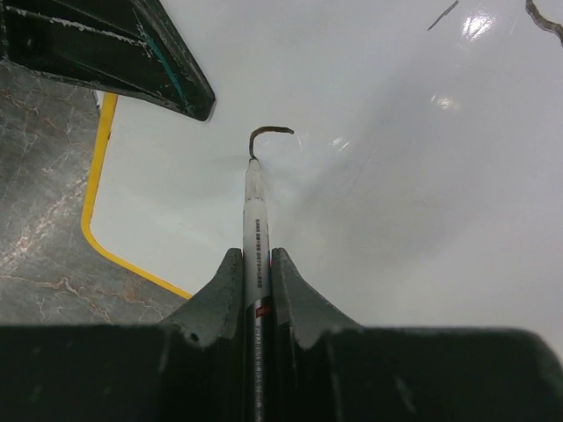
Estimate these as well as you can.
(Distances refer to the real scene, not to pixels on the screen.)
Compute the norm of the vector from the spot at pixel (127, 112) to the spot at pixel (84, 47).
roughly 3.6 centimeters
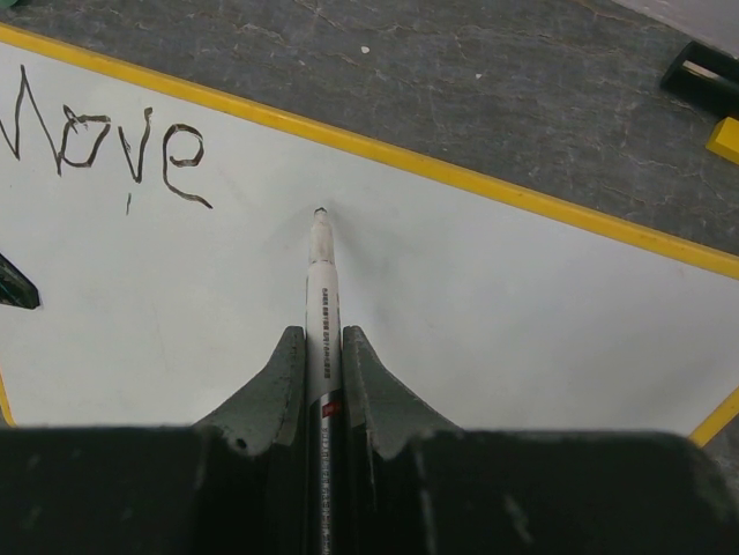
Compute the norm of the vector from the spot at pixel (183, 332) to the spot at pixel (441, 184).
roughly 14.5 centimeters
